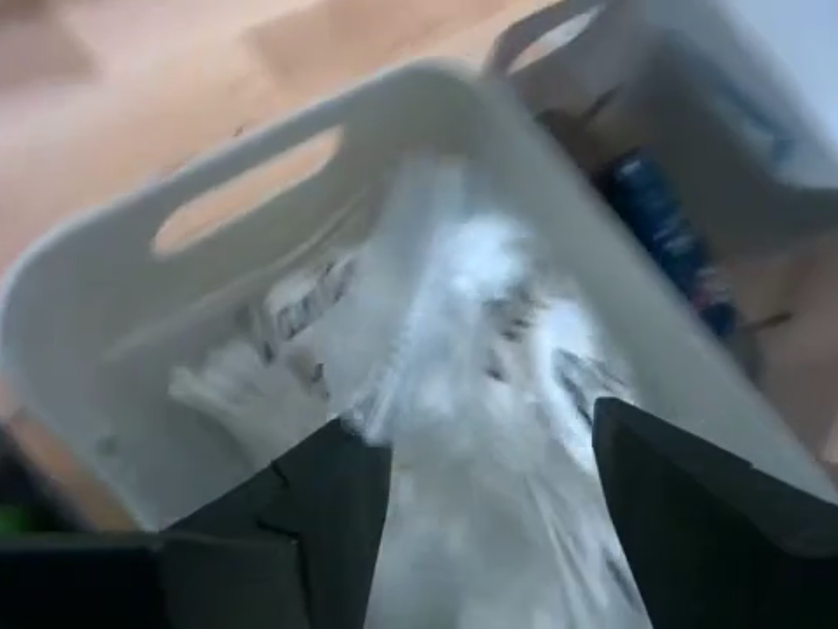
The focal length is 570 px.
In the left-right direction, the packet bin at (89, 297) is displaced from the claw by 0.084 metres left.
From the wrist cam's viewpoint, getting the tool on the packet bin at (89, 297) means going up.
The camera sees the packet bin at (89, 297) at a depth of 0.118 metres.
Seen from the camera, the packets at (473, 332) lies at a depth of 0.161 metres.
